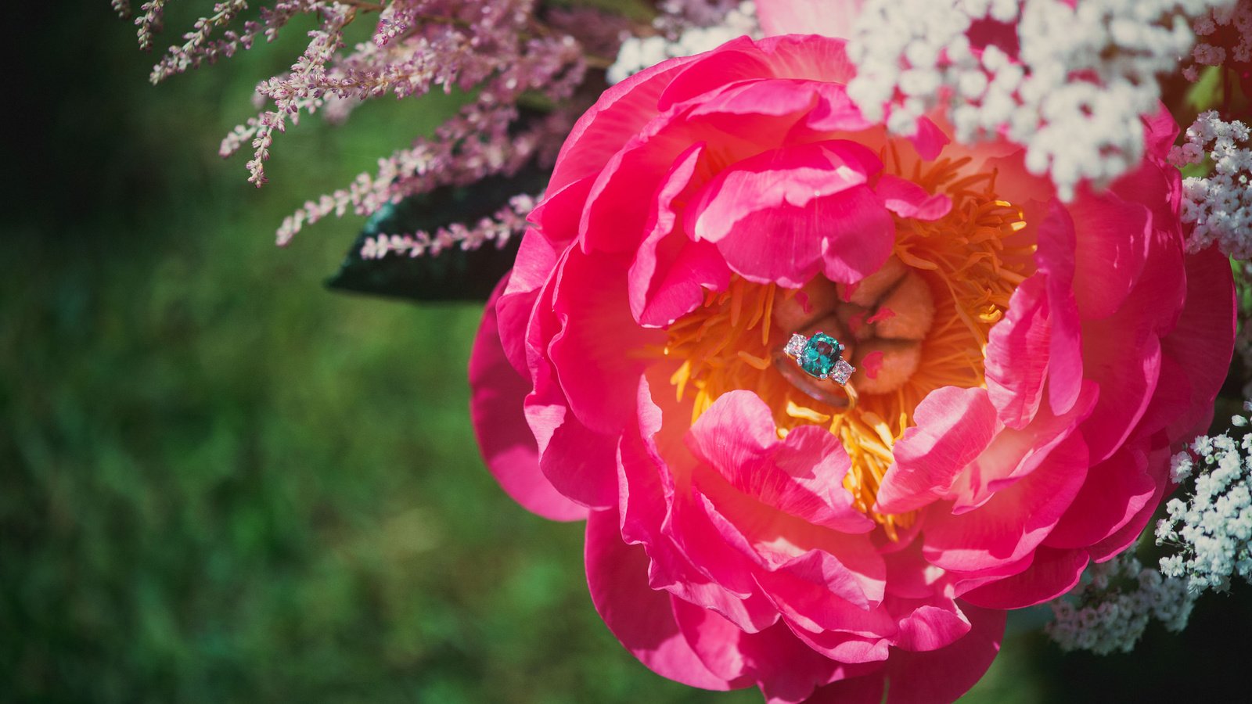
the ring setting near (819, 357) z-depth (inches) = 10.1
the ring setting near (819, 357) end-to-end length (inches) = 0.5
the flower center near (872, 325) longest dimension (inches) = 3.0
